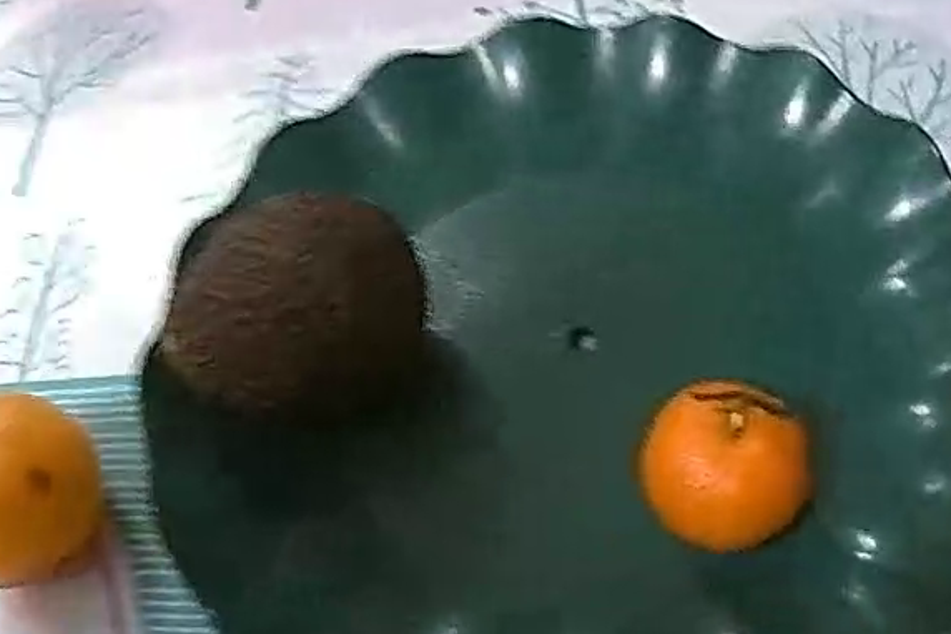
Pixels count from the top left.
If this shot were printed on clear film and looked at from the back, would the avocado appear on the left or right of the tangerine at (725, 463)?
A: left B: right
B
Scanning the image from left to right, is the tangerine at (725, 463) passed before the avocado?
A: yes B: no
B
